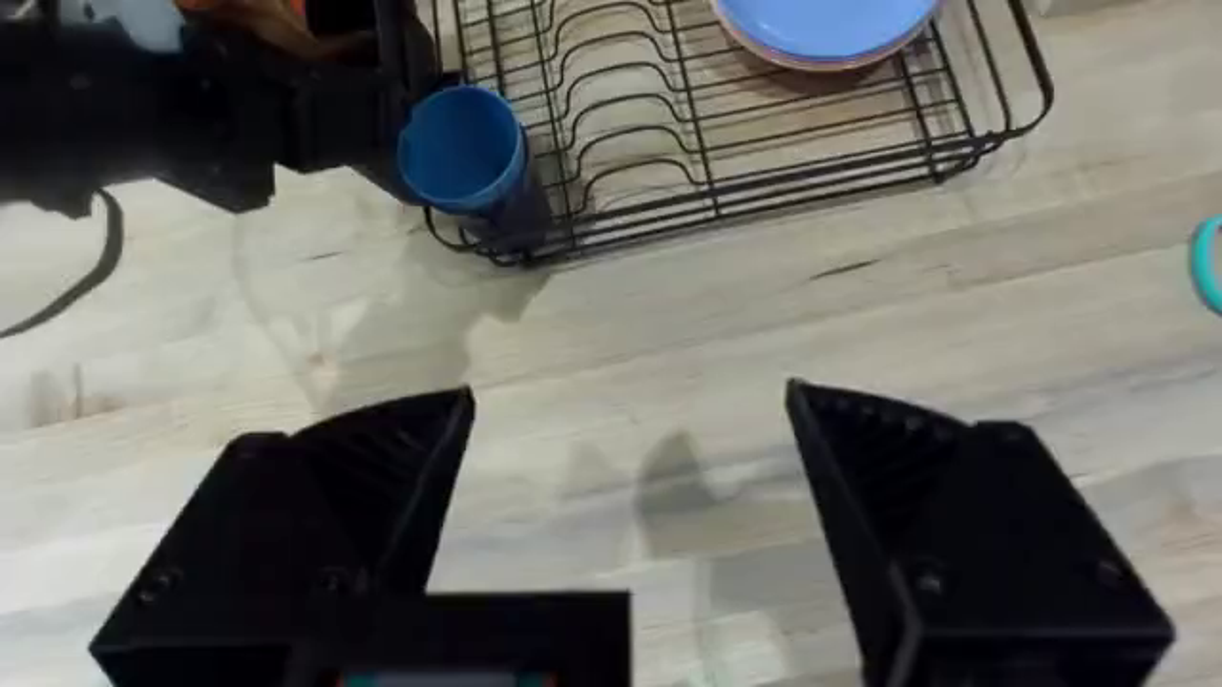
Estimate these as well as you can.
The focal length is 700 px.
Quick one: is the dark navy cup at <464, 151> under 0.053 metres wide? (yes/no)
No.
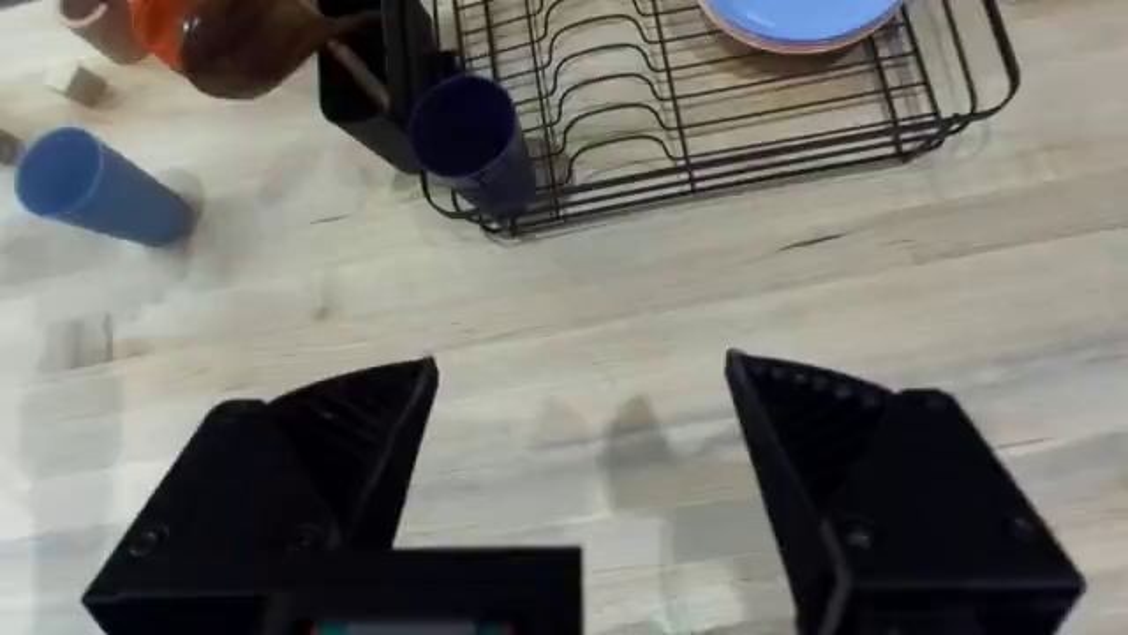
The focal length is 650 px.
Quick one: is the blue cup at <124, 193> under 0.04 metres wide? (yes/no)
No.
